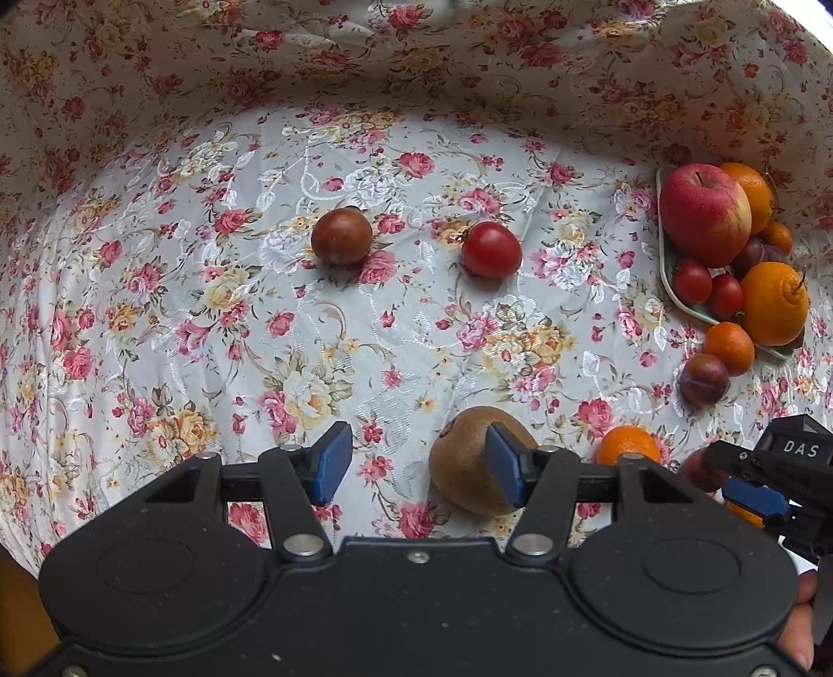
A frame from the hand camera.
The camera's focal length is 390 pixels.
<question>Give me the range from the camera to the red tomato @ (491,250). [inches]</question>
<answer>8.3 inches</answer>
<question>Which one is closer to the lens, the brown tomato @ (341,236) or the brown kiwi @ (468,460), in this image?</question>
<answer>The brown kiwi</answer>
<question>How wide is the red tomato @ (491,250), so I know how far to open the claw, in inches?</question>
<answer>1.4 inches</answer>
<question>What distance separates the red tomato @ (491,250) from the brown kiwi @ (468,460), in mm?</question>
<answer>114 millimeters</answer>
